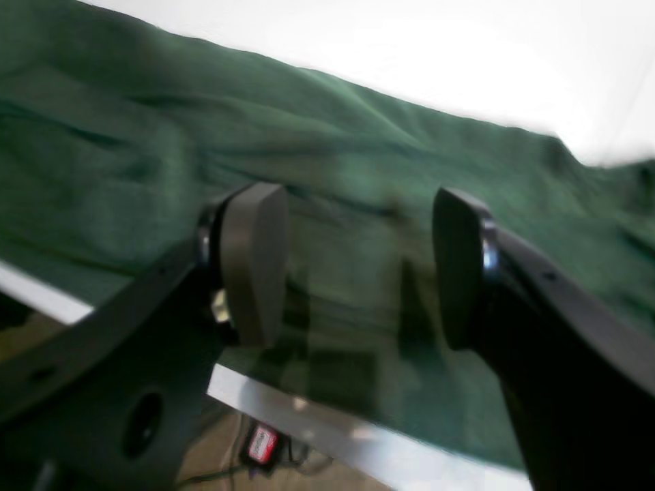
the depth at point 144,194, in metres? Number only. -> 0.235
Which object, point 631,43 or point 10,200, has more distance to the camera? -> point 10,200
Point 19,324 from the t-shirt seen at 361,170, distance, in metres? Number only. -> 1.218
